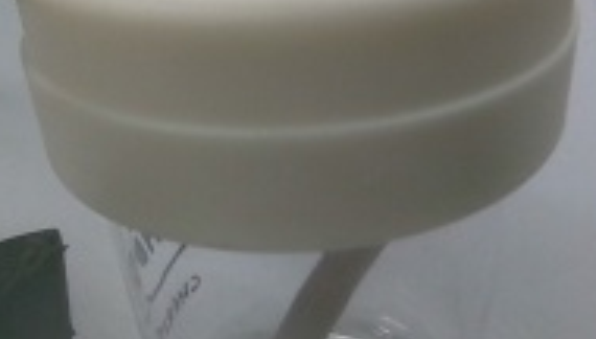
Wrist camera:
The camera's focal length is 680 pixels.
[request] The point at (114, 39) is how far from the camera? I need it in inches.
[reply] approx. 2.9 inches
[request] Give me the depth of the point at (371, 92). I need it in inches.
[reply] approx. 2.9 inches
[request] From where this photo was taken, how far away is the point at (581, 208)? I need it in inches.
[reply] approx. 9.1 inches
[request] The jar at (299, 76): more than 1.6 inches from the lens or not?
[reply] yep
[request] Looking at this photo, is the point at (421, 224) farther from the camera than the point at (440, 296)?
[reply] nope
